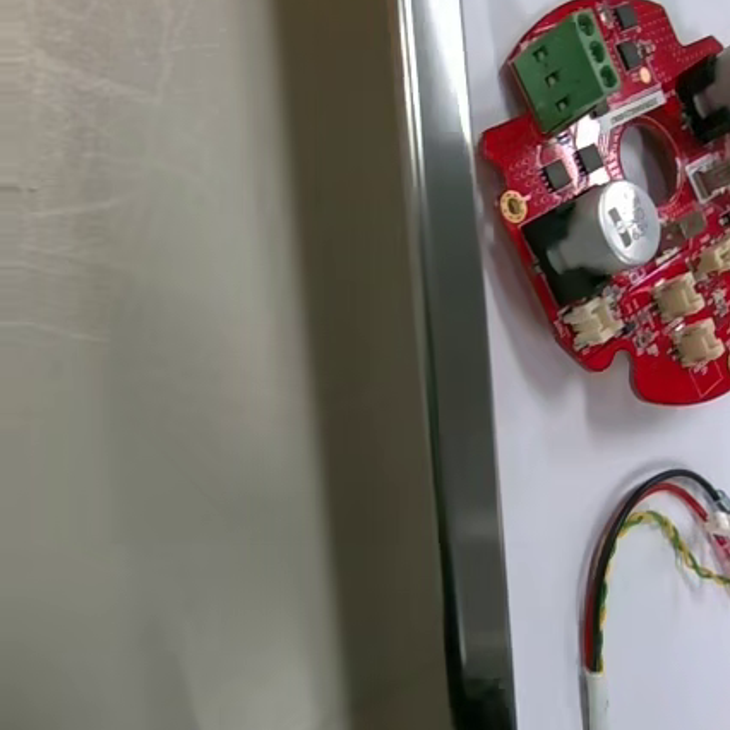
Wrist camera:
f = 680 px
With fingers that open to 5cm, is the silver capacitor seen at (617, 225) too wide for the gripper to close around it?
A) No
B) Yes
A) No
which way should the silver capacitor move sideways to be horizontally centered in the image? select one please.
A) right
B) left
B) left
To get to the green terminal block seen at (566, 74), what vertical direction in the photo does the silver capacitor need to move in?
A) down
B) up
B) up
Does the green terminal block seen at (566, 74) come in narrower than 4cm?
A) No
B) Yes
B) Yes
